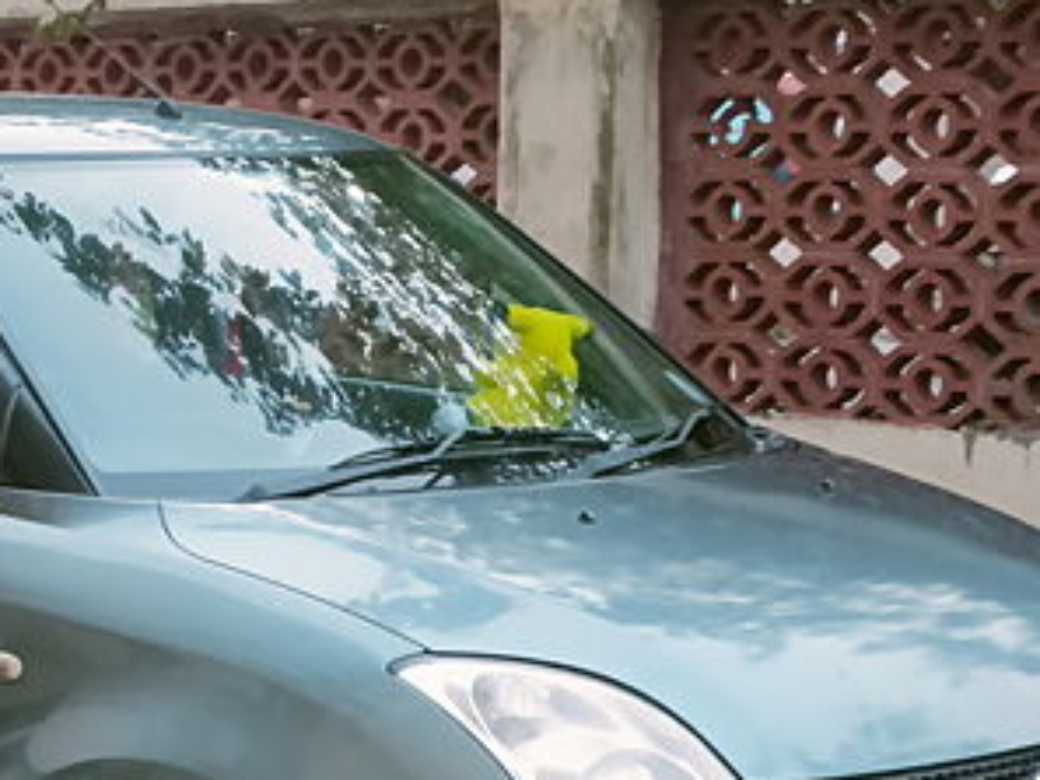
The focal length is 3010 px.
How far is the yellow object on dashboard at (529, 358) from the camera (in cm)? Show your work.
Endpoints: (541, 306), (516, 428)
True size ≈ 20.3 cm
Size in pixels = √((541 − 516)² + (428 − 306)²) = 125 px
Depth = focal length × true size ÷ size in pixels = 3010 × 20.3 ÷ 125 = 488.8 cm
